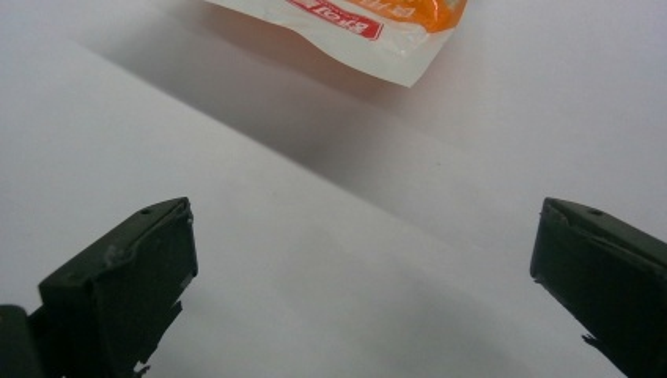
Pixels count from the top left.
Input: Measure the spot at pixel (38, 205) to the spot at pixel (370, 363), straight line. Report lengths in centimeters.
Output: 14.7 centimetres.
Input: Measure the spot at pixel (574, 100) to the spot at pixel (107, 202), straight line. Report lengths in centimeters.
Output: 23.4 centimetres.
Input: Measure the spot at pixel (397, 129) to the spot at pixel (450, 273), straight line. Report lengths in centimeters.
Output: 7.1 centimetres.
Input: the depth at the spot at pixel (324, 71) (centimeters)?
Output: 18.2 centimetres.
Input: Now determine: the spot at pixel (450, 273) or the spot at pixel (397, 129), which is farther from the camera?
Output: The spot at pixel (397, 129).
Input: The spot at pixel (574, 100) is how far from the camera (centimeters)?
Output: 18.2 centimetres.
Input: Looking at this photo, what's the depth of the spot at pixel (107, 202) (centimeters)?
Output: 14.2 centimetres.
Input: Depth estimate for the spot at pixel (38, 205), please. Report lengths in centimeters.
Output: 14.0 centimetres.
